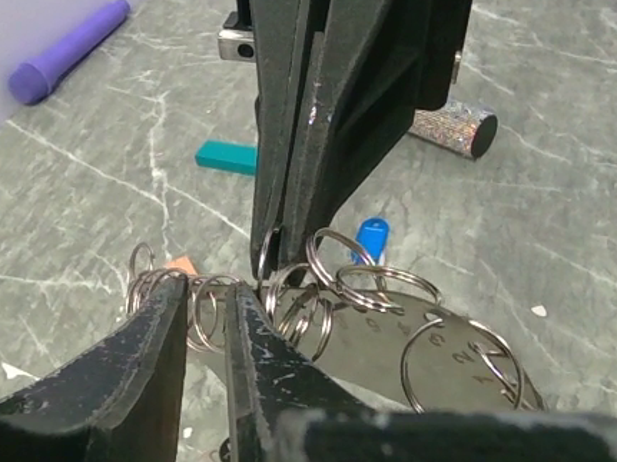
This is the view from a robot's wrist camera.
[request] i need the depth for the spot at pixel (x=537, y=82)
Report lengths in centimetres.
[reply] About 59.8 centimetres.
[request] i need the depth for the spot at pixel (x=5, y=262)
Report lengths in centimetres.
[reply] About 54.8 centimetres.
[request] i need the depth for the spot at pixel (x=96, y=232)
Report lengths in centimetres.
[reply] About 55.6 centimetres.
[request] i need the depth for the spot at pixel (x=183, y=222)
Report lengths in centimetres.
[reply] About 54.4 centimetres.
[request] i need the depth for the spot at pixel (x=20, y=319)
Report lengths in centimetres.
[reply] About 49.6 centimetres.
